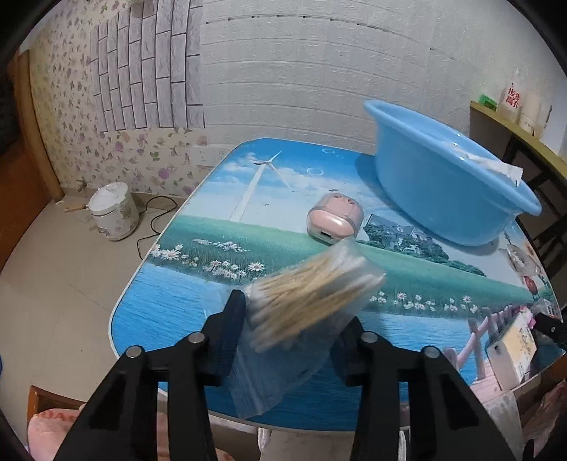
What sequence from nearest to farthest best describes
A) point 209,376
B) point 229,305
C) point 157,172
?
point 209,376 → point 229,305 → point 157,172

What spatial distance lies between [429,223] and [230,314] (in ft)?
0.65

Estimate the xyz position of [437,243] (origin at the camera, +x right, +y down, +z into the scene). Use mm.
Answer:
(158, 3, 184)

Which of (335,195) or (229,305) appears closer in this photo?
(229,305)

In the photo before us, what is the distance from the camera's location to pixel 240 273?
0.487 ft

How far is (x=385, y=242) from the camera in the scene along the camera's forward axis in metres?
0.18

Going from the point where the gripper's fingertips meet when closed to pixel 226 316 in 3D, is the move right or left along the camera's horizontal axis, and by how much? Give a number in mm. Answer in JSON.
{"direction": "left", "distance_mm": 24}

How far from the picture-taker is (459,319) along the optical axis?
0.12 metres

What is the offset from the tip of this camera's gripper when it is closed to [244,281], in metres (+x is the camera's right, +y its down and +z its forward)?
(-0.026, -0.007, 0.013)

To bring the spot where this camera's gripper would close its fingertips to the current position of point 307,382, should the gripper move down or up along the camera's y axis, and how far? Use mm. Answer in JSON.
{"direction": "down", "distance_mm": 42}

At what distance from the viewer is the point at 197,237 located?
16.9cm

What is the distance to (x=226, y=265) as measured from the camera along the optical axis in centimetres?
15.2

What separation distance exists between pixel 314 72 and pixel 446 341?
68.0 centimetres

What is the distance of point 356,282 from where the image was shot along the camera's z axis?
0.10 meters

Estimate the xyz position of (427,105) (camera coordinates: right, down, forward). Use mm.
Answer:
(449, -418, 469)

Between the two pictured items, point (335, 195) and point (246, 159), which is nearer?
point (335, 195)

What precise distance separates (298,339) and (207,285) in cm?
7.5

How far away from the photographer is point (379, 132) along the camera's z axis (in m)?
0.20

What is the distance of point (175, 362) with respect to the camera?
5.9 cm

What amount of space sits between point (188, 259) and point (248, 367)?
9.4 cm

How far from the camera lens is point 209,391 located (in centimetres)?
9.1

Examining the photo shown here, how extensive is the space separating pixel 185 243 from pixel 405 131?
0.20m

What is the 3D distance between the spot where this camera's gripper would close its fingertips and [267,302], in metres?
0.03

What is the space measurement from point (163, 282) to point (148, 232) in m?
0.95

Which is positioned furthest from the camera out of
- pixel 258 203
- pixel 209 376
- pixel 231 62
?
pixel 231 62

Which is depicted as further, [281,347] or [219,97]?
[219,97]

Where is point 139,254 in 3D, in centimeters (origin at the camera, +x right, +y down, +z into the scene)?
(-64.3, 6.2, 81.8)
